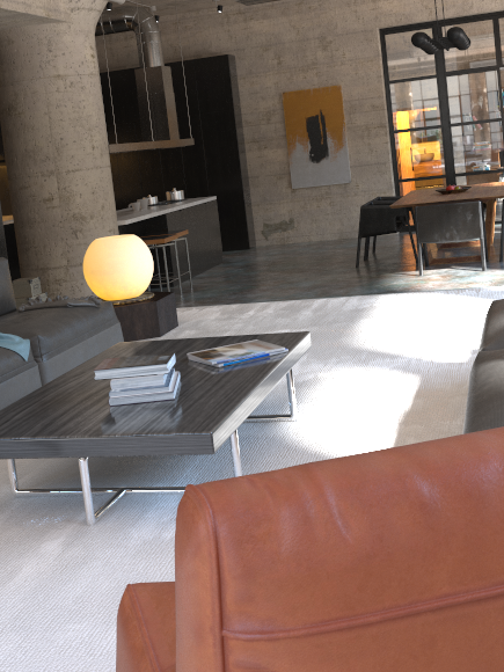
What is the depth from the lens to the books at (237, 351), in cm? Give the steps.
Edge pixels: (194, 362), (281, 345)
True size parallel to the image plane ≈ 35.4 cm
Apparent size = √((281 - 194)² + (362 - 345)²) = 89 px
Focal length ≈ 1030 px
Depth = focal length × true size / apparent size = 1030 × 35.4 / 89 = 409.7 cm
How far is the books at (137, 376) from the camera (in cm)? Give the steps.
Edge pixels: (97, 379), (177, 371)
True size parallel to the image plane ≈ 28.8 cm
Apparent size = √((177 - 97)² + (379 - 371)²) = 80 px
Depth = focal length × true size / apparent size = 1030 × 28.8 / 80 = 370.8 cm
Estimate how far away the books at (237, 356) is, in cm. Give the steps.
Edge pixels: (192, 362), (282, 346)
True size parallel to the image plane ≈ 36.7 cm
Apparent size = √((282 - 192)² + (362 - 346)²) = 91 px
Depth = focal length × true size / apparent size = 1030 × 36.7 / 91 = 415.4 cm
